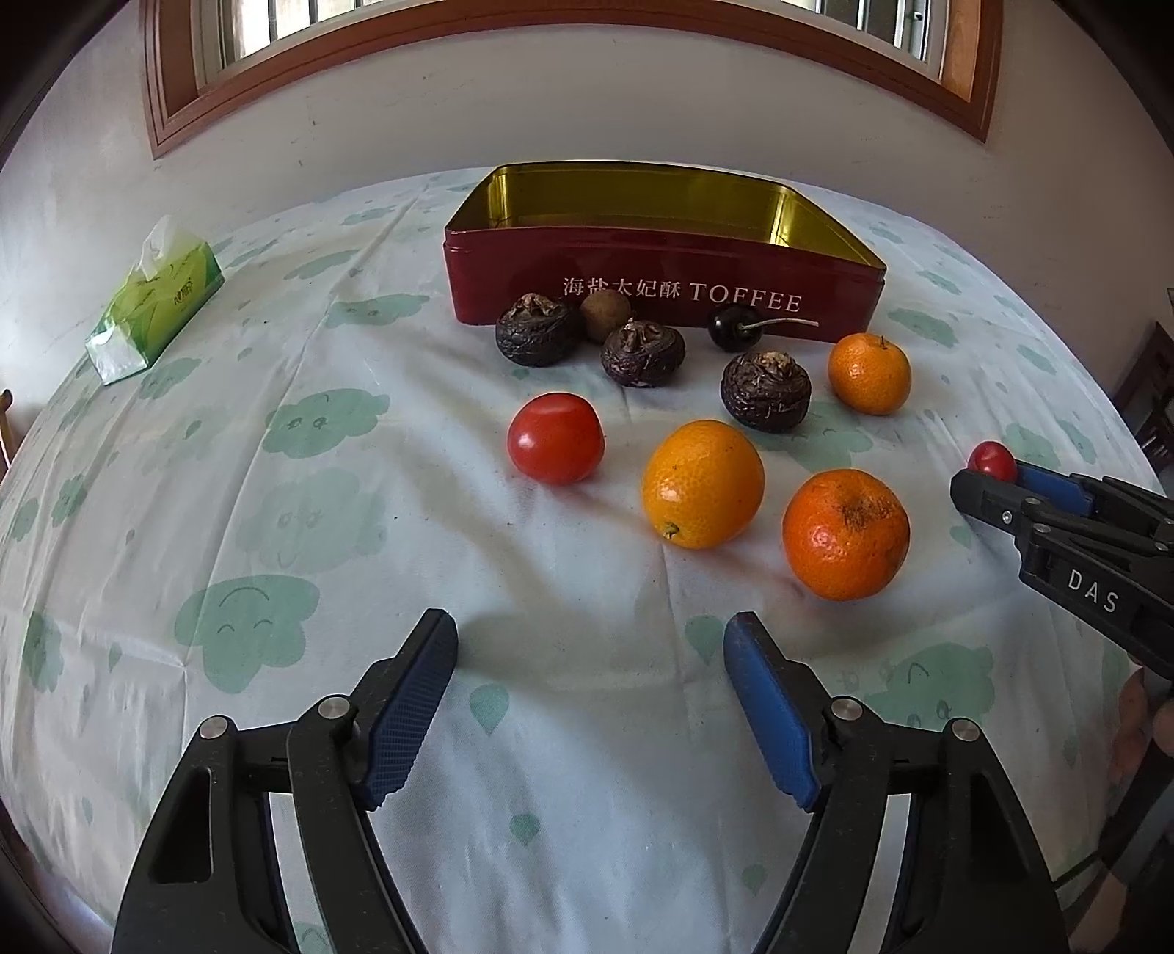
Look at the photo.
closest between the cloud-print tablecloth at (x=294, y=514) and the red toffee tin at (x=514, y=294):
cloud-print tablecloth
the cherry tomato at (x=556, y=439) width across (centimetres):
3.1
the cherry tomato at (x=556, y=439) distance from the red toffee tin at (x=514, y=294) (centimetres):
10.2
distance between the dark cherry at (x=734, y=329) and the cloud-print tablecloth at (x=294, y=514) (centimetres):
20.3
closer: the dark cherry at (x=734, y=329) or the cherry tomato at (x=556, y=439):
cherry tomato
